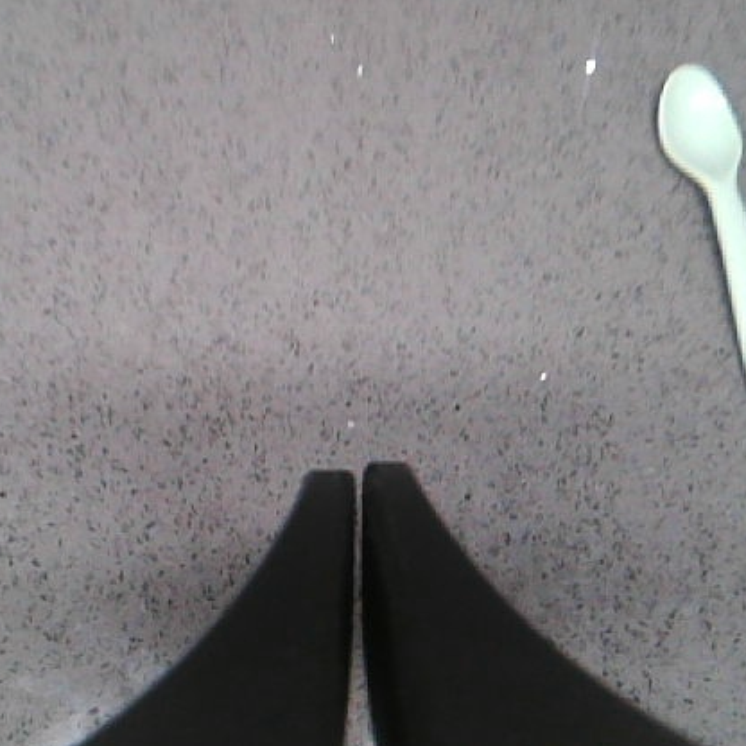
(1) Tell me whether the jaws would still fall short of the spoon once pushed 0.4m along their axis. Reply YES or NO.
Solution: NO
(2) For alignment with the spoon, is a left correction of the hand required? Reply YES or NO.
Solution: NO
